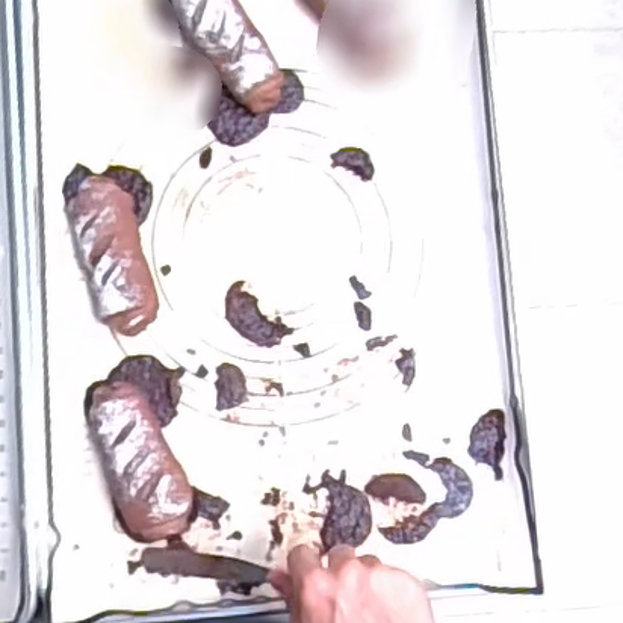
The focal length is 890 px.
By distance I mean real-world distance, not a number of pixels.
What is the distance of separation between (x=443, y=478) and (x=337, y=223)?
0.23m

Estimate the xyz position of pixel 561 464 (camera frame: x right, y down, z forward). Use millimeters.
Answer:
(430, 264, 1529)

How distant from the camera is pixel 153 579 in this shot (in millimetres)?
714

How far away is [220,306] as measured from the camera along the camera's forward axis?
728 millimetres

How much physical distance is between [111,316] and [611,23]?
3.710 feet

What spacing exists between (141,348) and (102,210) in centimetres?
11.6

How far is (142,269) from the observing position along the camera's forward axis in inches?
28.11

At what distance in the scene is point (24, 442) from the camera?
27.28 inches

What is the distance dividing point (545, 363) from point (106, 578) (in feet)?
3.33

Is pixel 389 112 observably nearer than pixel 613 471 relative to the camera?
Yes

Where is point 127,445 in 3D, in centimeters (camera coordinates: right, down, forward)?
(-14.1, 10.3, 68.4)

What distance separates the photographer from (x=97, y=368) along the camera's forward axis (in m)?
0.72

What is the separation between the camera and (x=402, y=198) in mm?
741

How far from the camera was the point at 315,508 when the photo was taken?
720 mm

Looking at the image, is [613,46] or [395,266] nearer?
[395,266]

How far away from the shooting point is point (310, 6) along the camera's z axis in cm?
75.3

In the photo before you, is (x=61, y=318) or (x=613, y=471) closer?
(x=61, y=318)

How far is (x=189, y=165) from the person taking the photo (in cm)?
73.4

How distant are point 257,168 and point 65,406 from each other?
248 millimetres

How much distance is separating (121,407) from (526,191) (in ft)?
3.45

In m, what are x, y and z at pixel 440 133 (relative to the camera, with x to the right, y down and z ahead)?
(0.110, -0.151, 0.749)
